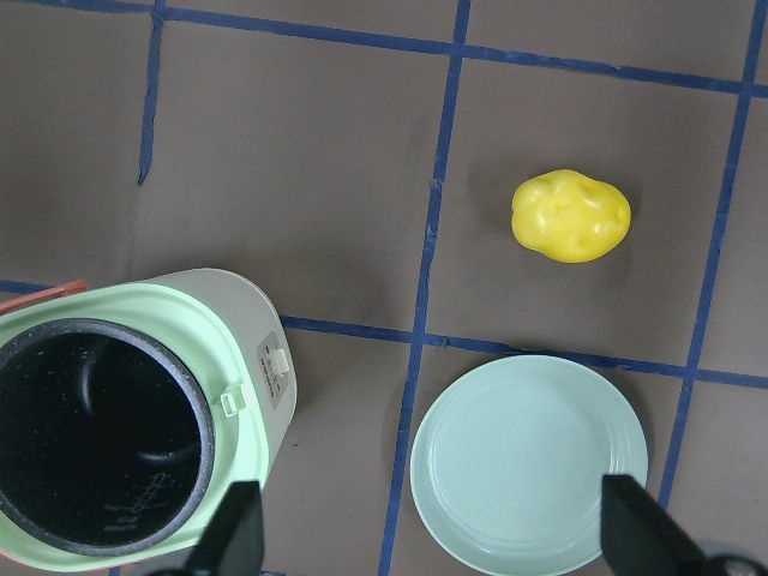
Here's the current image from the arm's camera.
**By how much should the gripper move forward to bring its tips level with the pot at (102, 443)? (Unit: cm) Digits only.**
21.7

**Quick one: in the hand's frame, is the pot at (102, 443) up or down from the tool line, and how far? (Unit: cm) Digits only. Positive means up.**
-6.9

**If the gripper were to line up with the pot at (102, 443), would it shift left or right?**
left

